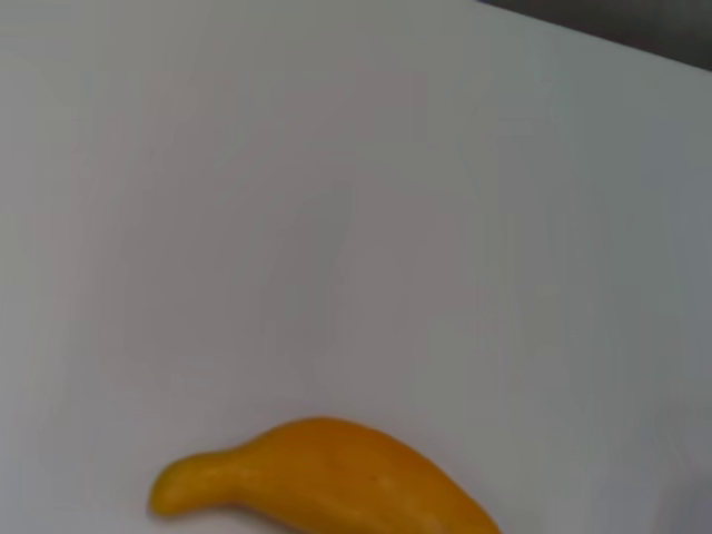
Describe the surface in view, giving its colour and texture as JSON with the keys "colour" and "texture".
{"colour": "whitish grey", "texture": "smooth"}
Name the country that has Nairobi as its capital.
Nairobi is the capital of Kenya.
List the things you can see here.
yellow-orange banana, pale surface
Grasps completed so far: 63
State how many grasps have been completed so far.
So far, 63 grasps have been completed.
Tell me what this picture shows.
A yellow-orange object that looks like a banana lies on a plain, pale surface, partly cut off by the bottom of the frame.
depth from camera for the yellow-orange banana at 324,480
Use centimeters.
Looks like 20.2 cm.
